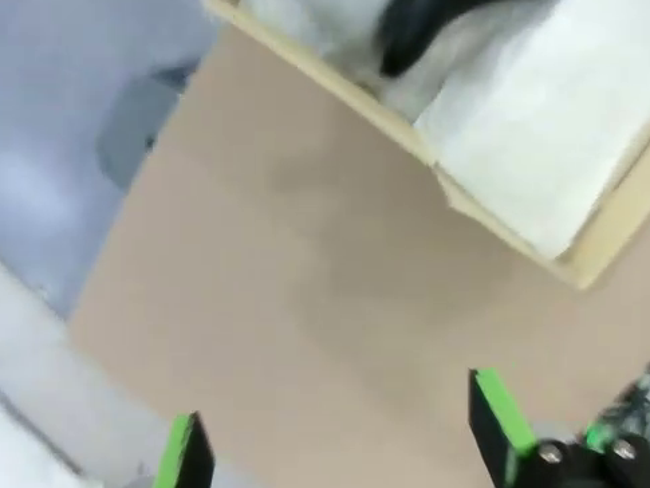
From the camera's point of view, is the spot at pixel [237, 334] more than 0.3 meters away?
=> yep
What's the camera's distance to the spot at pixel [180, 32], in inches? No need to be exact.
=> roughly 45 inches
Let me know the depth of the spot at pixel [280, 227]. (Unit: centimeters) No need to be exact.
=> roughly 38 centimeters
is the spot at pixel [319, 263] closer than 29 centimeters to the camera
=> nope
